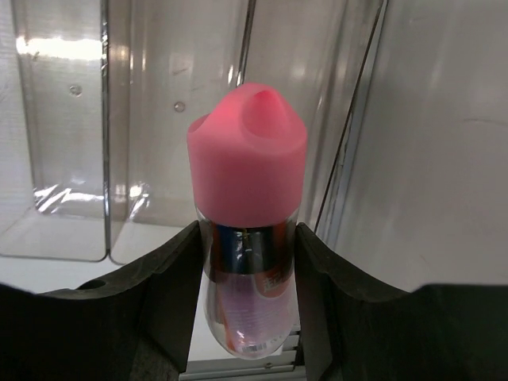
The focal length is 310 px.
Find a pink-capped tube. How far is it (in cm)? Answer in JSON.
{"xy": [248, 146], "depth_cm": 10.9}
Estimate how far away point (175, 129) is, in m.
0.259
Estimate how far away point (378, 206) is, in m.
0.283
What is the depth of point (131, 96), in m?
0.243
